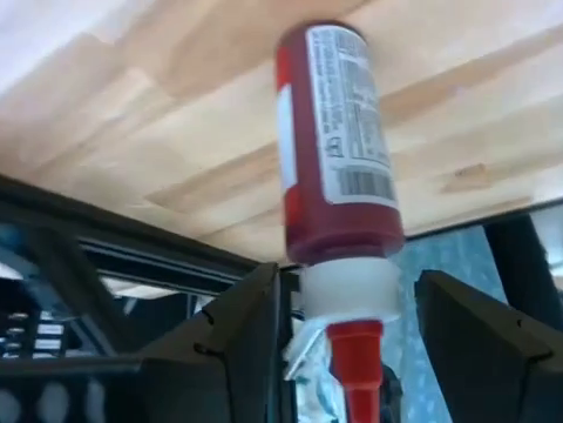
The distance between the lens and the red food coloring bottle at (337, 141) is 106mm.
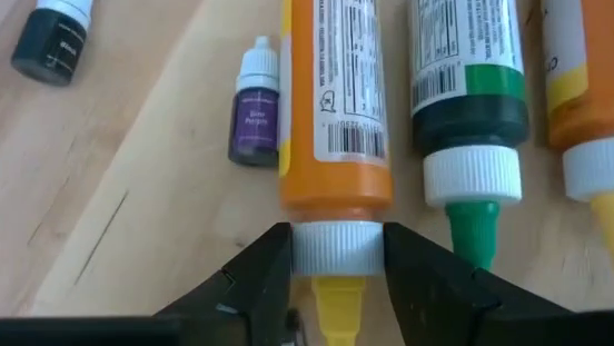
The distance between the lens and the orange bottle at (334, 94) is 106mm.
